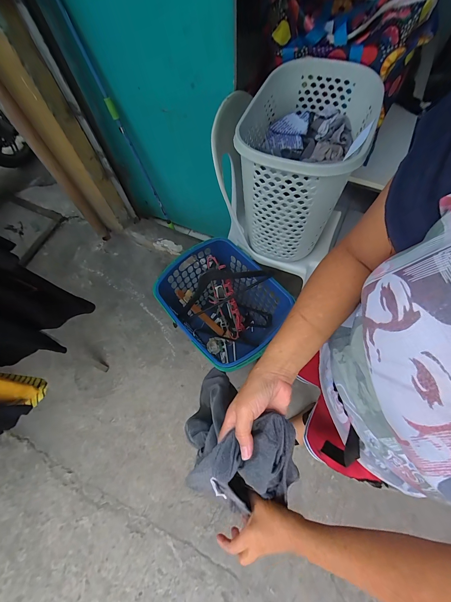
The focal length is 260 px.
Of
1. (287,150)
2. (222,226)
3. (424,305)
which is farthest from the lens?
(222,226)

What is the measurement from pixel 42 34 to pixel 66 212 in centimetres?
95.9

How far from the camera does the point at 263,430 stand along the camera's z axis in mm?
309

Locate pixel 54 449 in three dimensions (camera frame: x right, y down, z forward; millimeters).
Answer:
(-711, 615, 1064)

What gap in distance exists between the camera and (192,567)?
3.063 ft

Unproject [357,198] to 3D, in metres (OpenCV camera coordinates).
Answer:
(0.781, -0.608, 1.517)

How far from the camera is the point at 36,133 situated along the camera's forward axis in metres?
0.849

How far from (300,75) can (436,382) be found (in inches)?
36.66

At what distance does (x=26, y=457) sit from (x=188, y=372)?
0.731 m

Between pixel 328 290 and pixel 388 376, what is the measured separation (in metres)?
0.127

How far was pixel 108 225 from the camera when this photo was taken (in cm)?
133.4

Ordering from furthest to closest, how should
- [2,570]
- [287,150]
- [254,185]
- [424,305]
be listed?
1. [2,570]
2. [287,150]
3. [254,185]
4. [424,305]

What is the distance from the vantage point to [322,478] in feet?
3.326

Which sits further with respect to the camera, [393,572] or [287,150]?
[287,150]

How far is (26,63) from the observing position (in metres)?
0.651

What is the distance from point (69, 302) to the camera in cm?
75.4

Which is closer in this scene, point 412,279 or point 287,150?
point 412,279

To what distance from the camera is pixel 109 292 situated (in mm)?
1317

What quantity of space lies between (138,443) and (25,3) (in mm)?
1332

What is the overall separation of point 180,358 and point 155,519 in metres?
0.613

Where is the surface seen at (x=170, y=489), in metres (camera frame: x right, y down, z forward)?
(-0.220, 0.751, 1.021)

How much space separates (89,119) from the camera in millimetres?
849

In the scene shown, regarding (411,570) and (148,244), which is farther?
(148,244)
